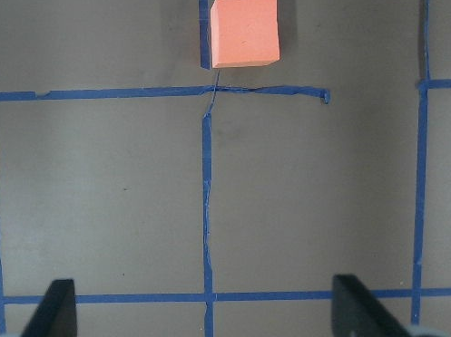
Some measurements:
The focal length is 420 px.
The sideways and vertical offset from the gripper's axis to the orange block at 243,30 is 5.6 cm right and 13.2 cm up.
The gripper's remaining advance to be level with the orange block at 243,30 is 25.5 cm.
